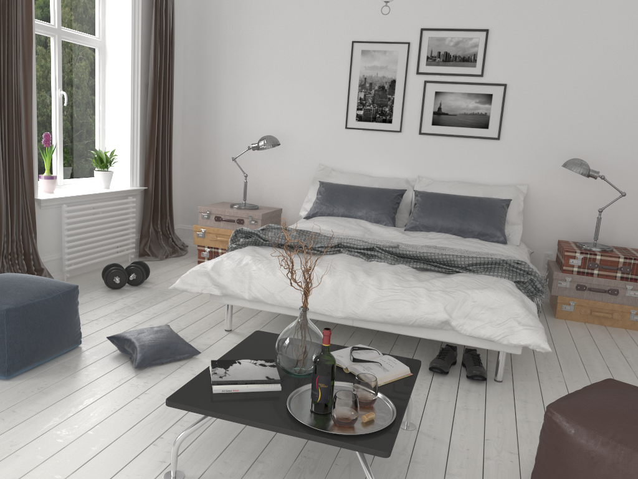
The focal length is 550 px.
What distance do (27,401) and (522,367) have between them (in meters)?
2.68

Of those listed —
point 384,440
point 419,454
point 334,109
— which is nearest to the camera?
point 384,440

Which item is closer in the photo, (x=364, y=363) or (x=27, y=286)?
(x=364, y=363)

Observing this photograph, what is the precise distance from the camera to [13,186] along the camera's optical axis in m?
3.80

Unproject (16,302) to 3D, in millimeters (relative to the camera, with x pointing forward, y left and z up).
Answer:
(2704, 1480, -306)

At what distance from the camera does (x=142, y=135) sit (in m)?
5.25

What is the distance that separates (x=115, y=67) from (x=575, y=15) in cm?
404

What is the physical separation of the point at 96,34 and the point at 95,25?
2.9 inches

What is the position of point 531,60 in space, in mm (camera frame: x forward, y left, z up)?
(4776, -1834, 1543)

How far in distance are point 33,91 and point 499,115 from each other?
3.78m

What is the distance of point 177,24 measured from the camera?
5567mm

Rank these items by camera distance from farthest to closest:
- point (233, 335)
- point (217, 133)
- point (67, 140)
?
point (217, 133)
point (67, 140)
point (233, 335)

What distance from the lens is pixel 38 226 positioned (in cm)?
416

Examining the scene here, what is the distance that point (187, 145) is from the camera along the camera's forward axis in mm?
5893

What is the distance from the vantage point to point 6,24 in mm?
3601

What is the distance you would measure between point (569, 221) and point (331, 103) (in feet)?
8.01

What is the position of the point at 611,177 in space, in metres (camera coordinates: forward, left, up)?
(4.73, -2.50, 0.53)

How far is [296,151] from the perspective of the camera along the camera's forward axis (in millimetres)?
5538

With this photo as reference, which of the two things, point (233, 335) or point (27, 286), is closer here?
point (27, 286)

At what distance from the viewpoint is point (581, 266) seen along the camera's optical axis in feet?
13.9

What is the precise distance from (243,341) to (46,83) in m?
3.22

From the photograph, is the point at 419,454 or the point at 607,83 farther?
the point at 607,83

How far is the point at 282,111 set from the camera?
18.1 feet
